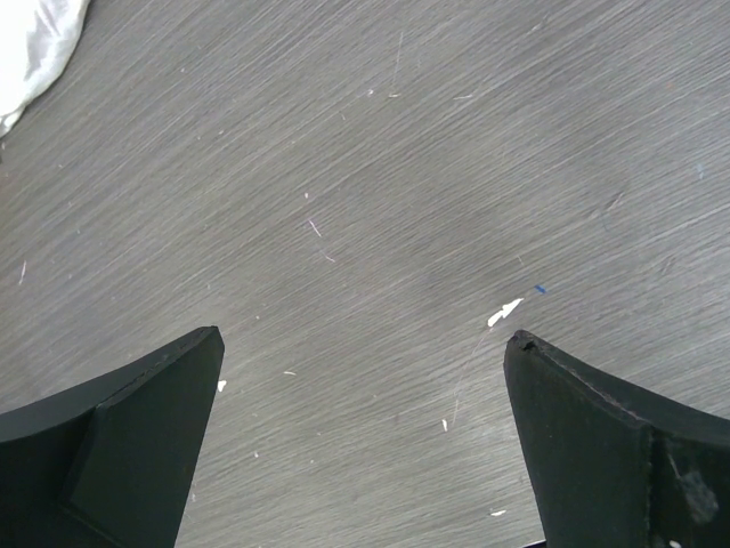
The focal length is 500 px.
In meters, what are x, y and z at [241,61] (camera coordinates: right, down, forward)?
(-0.096, -0.165, 0.384)

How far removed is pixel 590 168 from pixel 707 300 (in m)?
0.105

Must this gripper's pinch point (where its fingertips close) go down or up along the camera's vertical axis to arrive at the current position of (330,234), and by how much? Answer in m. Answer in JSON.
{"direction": "up", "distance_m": 0.049}

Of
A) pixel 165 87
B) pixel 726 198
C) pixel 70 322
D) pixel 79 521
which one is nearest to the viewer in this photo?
pixel 79 521

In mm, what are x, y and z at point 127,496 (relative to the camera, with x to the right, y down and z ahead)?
(-45, 42, 93)

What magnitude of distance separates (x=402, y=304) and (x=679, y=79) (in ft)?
0.718

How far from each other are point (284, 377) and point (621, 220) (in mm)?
262

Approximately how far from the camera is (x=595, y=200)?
307mm

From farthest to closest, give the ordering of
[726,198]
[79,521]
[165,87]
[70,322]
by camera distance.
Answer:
1. [70,322]
2. [165,87]
3. [726,198]
4. [79,521]

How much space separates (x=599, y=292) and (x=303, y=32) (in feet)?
0.908

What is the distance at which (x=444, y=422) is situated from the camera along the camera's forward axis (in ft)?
1.133

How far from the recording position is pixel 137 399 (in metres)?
0.097

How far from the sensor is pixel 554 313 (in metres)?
0.318

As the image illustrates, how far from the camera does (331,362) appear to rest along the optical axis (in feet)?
1.219

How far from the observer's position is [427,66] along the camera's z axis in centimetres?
33.7

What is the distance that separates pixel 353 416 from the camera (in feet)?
1.208

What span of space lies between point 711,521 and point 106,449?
9.2 centimetres

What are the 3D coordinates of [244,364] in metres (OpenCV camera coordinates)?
(-0.097, 0.073, 0.397)

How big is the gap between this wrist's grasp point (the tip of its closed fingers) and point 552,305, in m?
0.210

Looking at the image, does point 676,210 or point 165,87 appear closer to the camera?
point 676,210

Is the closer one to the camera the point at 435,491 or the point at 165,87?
the point at 435,491

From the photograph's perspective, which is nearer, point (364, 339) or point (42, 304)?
point (364, 339)

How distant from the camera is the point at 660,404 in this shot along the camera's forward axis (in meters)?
0.087

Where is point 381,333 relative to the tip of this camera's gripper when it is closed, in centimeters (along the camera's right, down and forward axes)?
(1.4, 2.4, 20.8)

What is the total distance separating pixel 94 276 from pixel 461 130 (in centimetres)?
34.4

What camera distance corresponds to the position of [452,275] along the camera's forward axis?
0.339 meters

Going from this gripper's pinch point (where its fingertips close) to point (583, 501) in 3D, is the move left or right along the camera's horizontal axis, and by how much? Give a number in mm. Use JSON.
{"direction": "right", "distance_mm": 45}
